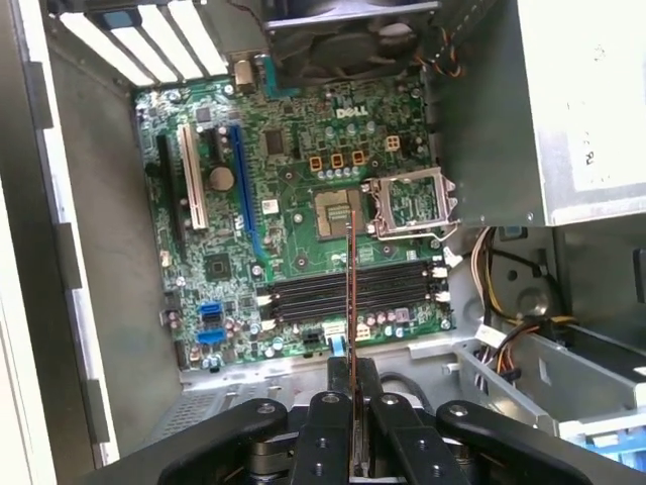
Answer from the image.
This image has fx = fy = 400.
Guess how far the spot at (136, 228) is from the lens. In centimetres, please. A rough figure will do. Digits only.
31
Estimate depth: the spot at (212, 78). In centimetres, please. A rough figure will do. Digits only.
33
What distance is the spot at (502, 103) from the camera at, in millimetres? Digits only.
233
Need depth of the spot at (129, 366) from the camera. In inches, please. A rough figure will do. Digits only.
11
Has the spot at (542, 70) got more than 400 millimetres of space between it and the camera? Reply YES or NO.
NO.
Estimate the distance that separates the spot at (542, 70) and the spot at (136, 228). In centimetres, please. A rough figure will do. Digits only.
29
